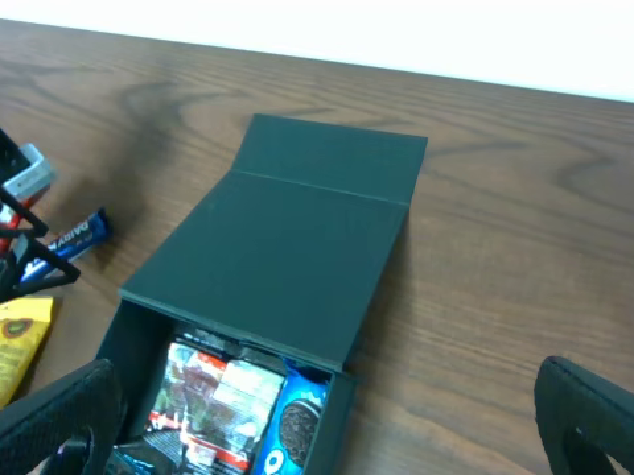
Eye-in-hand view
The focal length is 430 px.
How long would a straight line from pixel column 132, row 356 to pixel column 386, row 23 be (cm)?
41.0cm
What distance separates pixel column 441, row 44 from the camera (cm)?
43.4cm
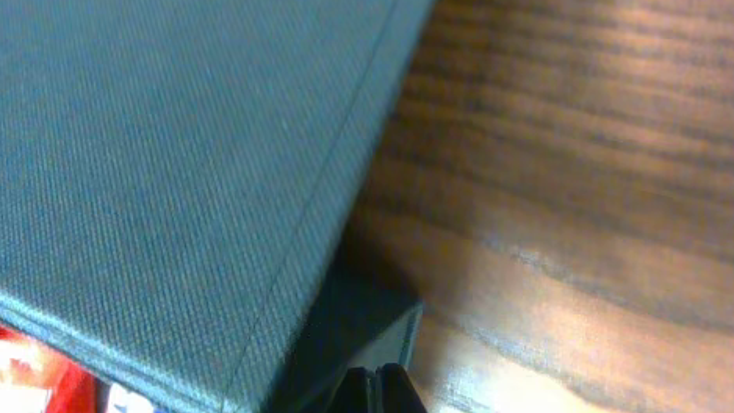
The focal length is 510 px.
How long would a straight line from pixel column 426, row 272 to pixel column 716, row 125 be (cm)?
7.6cm
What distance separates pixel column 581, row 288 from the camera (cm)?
12.5cm
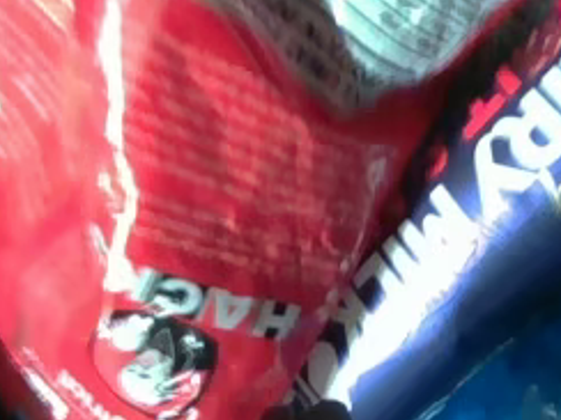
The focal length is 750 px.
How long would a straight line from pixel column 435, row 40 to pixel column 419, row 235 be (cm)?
3.0cm
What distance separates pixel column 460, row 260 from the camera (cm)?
10.5cm
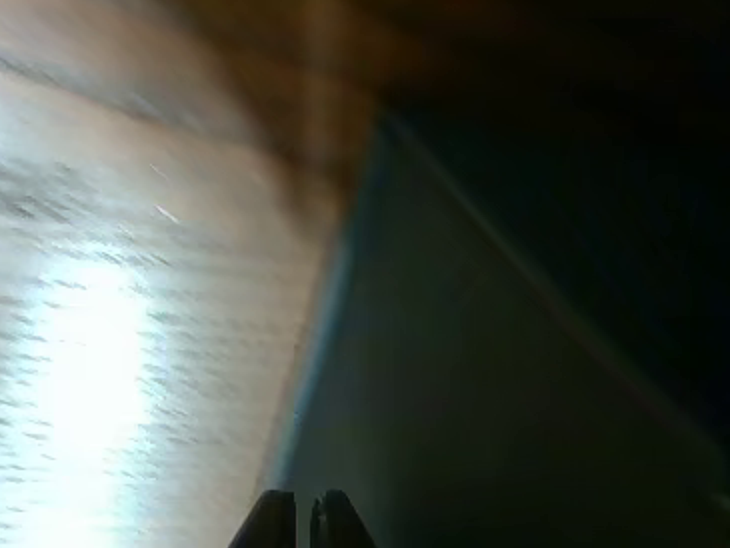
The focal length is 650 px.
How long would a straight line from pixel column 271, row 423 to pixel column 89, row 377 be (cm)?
4.0cm
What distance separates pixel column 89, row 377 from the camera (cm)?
12.1cm
